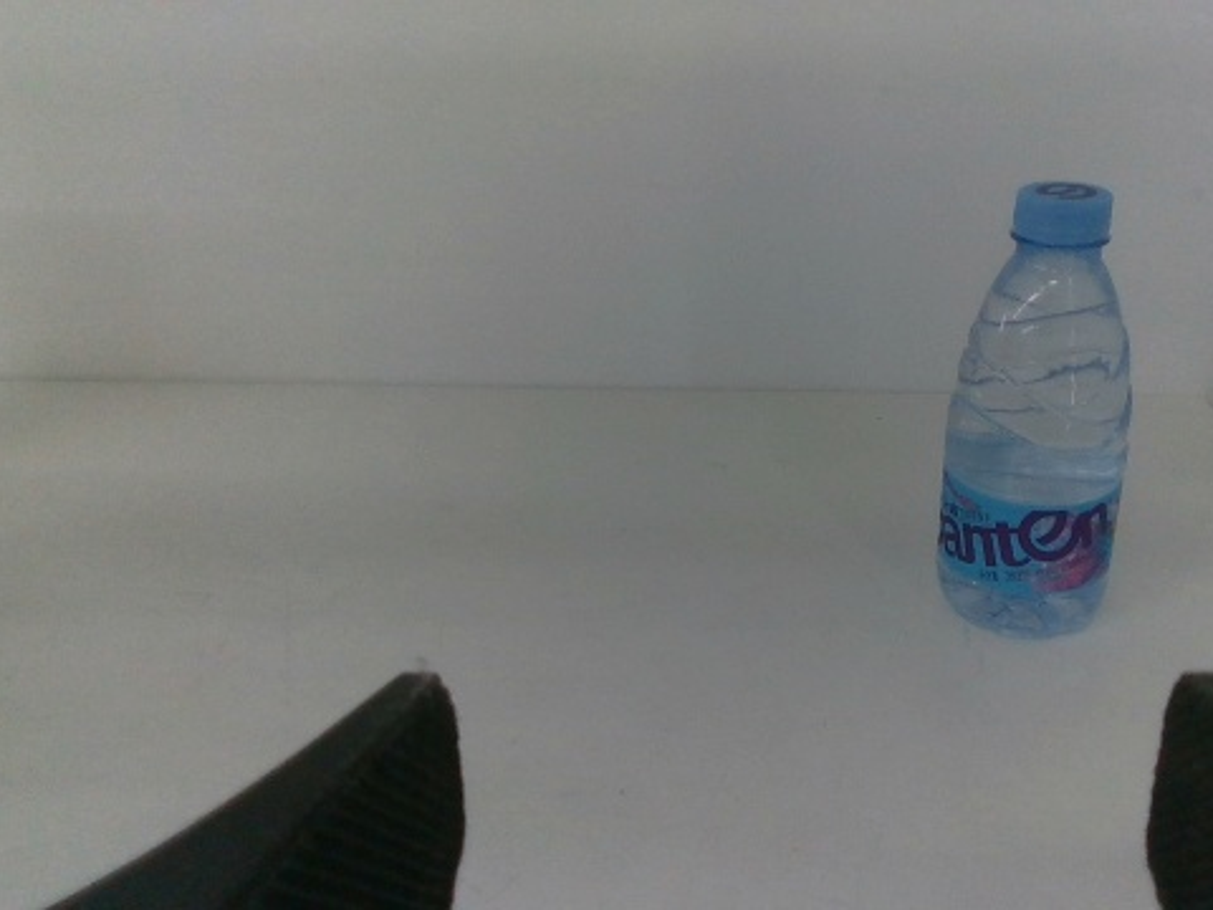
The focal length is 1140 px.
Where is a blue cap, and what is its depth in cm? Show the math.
Location: (1065, 218)
Edges: (1014, 214), (1110, 214)
Size in the image = 1110 - 1014 = 96 px
Real size ≈ 3.1 cm
Distance = focal length · real size / size in the image = 1140 · 3.1 / 96 = 36.8 cm
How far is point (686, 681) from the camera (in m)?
0.423
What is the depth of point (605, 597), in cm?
47.0
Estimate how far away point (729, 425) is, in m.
0.613
